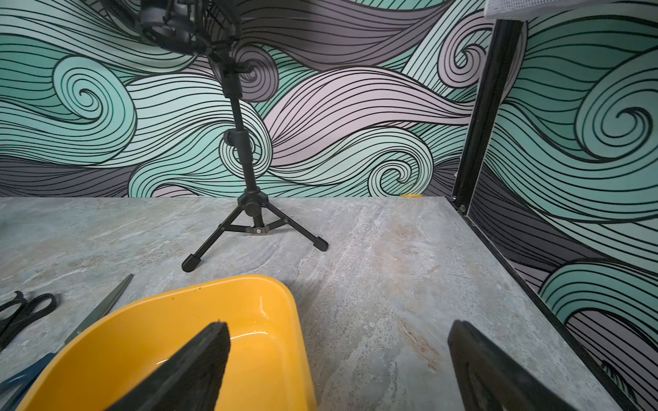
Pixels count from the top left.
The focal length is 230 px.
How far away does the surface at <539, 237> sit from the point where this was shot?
roughly 31.4 centimetres
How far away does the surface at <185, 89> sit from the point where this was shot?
roughly 44.8 centimetres
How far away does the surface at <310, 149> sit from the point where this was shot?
roughly 50.5 centimetres
